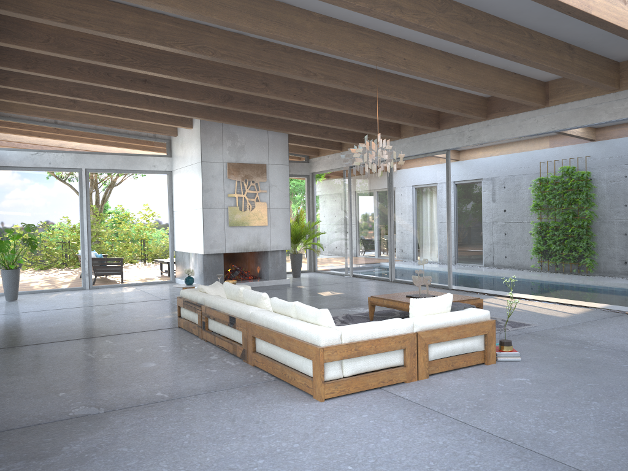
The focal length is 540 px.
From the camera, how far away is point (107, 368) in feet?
17.5

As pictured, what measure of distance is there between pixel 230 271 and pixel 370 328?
8.18 meters

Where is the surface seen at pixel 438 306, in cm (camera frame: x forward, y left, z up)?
(507, -116, -67)

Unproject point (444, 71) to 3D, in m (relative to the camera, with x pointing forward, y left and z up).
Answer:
(7.47, -1.79, 2.25)

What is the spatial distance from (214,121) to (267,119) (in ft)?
3.66

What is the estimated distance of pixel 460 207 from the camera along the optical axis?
16.1m

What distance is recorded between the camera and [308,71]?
772cm

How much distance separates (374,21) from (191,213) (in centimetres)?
663

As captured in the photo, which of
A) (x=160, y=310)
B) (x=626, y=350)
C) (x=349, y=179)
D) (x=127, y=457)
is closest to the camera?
(x=127, y=457)

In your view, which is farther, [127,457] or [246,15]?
[246,15]

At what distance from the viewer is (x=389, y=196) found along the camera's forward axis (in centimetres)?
1224

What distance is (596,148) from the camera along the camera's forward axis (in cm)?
1235

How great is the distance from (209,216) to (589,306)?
7205 millimetres

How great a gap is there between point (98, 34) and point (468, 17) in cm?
426

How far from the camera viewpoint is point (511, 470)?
3.00 metres

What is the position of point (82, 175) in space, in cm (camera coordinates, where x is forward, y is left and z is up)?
(1199, 511, 133)

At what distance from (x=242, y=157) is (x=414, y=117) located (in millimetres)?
3750

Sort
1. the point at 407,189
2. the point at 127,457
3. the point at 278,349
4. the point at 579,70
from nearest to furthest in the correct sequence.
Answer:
the point at 127,457 → the point at 278,349 → the point at 579,70 → the point at 407,189

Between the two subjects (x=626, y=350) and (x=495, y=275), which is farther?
(x=495, y=275)

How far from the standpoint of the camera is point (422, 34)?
690 centimetres

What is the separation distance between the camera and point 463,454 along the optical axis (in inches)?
126

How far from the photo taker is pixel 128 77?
8.73 m

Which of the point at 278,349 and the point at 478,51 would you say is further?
the point at 478,51
